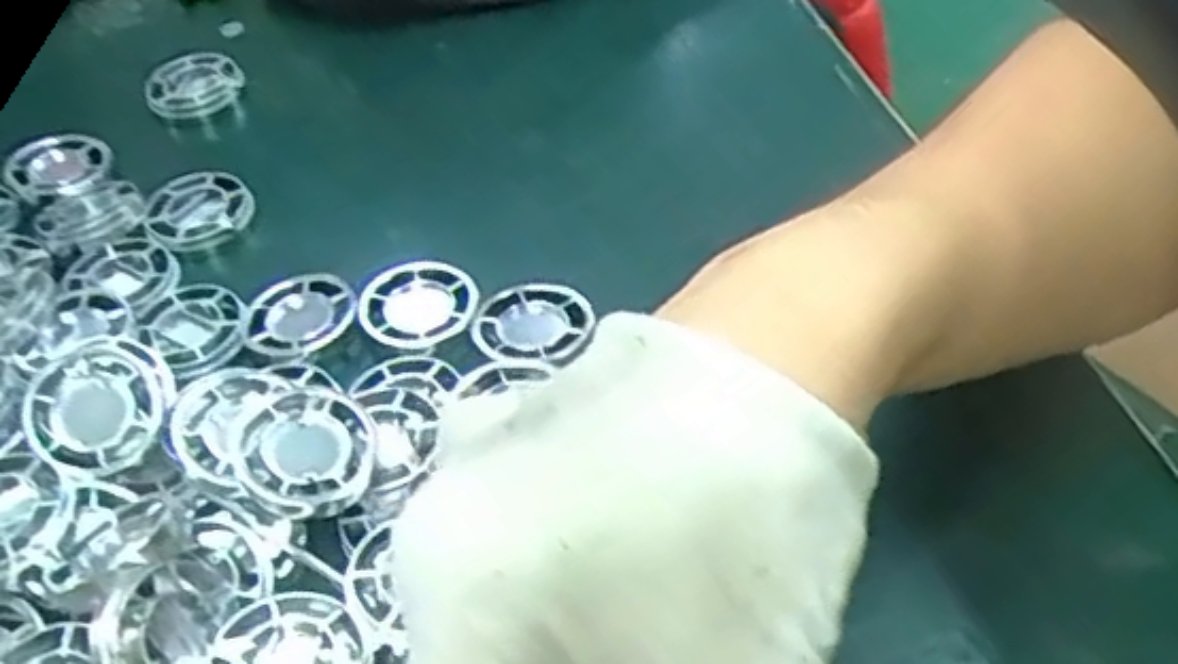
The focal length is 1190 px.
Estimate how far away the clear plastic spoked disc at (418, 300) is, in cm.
39.6
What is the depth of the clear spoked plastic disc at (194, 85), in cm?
52.0
